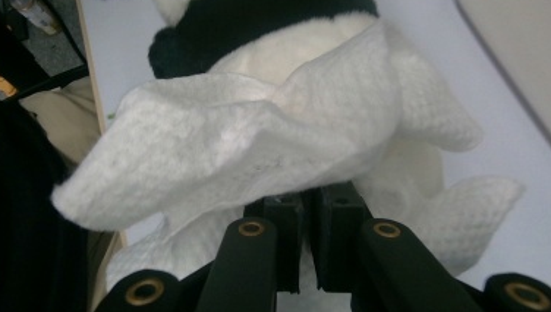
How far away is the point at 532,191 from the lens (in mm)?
218

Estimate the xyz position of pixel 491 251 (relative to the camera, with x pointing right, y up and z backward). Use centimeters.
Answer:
(14.2, -6.2, -21.1)

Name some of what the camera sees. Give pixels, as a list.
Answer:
- crumpled wipe (251, 138)

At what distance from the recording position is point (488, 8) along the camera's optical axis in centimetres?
24.1

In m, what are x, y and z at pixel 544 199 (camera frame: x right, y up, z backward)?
(0.180, -0.029, -0.217)

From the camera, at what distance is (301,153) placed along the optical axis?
8.8cm

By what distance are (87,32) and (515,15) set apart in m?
0.349

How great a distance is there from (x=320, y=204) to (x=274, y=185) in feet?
0.044

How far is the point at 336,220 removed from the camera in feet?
0.248

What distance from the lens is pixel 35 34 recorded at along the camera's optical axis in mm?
1100

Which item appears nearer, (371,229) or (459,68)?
(371,229)

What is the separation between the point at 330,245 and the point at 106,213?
0.202 ft

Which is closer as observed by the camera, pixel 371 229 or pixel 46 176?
pixel 371 229

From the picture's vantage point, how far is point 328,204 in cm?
7.7

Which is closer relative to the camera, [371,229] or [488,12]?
[371,229]

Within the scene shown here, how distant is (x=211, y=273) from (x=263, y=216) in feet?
0.096

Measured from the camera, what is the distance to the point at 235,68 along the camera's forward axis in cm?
14.5

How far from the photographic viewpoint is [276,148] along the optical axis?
8.7 centimetres
